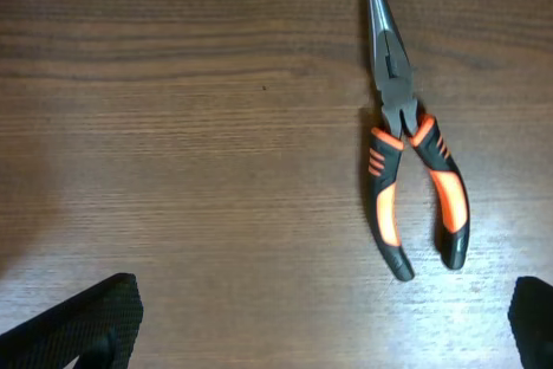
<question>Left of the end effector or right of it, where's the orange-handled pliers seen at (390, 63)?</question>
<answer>Right, no doubt.</answer>
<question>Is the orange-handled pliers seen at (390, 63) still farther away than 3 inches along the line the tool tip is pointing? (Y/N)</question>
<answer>Y</answer>
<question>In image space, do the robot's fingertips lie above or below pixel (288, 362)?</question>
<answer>The robot's fingertips appear above pixel (288, 362) in the image.</answer>
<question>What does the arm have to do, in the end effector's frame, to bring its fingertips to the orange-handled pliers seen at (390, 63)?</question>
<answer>Move 1.2 inches right, 1.3 inches up and 4.6 inches forward.</answer>
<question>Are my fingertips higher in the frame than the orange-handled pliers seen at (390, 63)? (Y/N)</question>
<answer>N.</answer>
